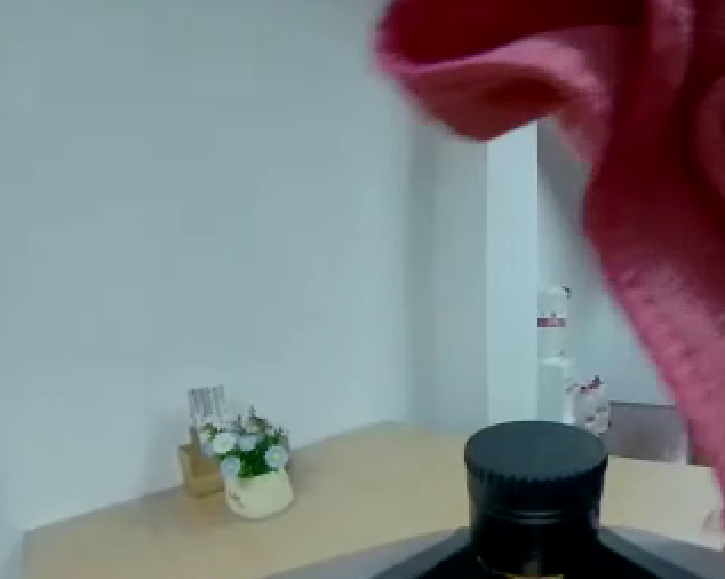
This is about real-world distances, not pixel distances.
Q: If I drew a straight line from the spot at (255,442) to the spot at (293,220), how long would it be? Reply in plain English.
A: That's roughly 0.60 m.
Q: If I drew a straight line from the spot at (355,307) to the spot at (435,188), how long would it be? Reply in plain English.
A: That's roughly 0.58 m.
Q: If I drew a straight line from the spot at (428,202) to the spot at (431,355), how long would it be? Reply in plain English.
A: That's roughly 0.59 m.
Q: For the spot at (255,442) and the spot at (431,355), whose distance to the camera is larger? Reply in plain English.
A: I'd go with the spot at (431,355).
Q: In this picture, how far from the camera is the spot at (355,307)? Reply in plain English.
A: It's about 1.10 m away.
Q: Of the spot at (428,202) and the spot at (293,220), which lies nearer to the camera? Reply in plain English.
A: The spot at (293,220) sits closer.
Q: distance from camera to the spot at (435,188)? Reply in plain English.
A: Estimated at 1.34 m.
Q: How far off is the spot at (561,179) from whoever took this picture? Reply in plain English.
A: It's about 2.34 m away.
